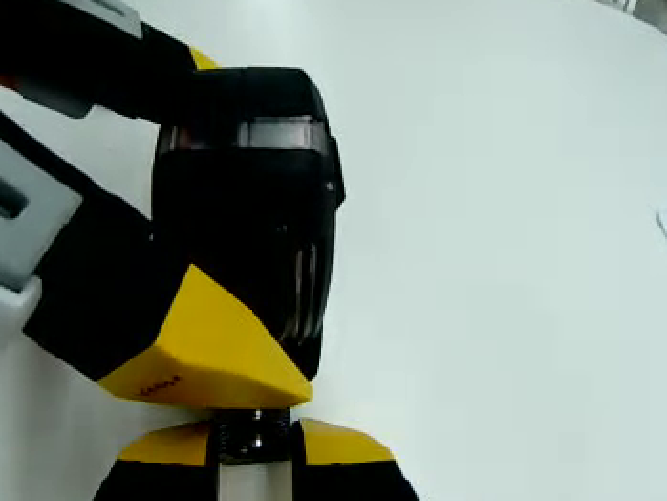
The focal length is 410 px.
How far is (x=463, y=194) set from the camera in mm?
199

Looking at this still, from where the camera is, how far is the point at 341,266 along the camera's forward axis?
0.167 metres

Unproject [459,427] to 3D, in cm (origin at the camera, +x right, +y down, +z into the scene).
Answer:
(4.9, 6.5, 13.6)

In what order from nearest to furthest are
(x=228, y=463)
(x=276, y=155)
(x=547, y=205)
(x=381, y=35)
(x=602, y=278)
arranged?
(x=276, y=155)
(x=228, y=463)
(x=602, y=278)
(x=547, y=205)
(x=381, y=35)

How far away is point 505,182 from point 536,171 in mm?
30

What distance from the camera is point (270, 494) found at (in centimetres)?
11.6

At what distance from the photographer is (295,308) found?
95mm

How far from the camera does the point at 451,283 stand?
16.9 cm

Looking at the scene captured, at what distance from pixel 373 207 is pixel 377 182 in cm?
1.6

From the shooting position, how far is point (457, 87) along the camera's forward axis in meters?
0.255

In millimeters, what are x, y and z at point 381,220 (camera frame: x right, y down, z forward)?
(22, -13, 183)

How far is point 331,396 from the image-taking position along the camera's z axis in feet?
0.452

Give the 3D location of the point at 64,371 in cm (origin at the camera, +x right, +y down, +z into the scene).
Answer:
(-10.1, 4.9, 12.6)

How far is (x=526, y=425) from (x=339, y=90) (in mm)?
206

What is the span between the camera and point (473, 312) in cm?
16.2

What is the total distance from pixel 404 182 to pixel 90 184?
0.160 m

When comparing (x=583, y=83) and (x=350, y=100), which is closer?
(x=350, y=100)

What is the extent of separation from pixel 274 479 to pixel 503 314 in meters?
0.112

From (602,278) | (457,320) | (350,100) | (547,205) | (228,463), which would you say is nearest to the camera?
(228,463)

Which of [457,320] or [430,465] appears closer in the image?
[430,465]

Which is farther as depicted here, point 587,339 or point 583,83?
point 583,83

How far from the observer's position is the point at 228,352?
0.236ft

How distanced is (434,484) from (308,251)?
0.099 metres
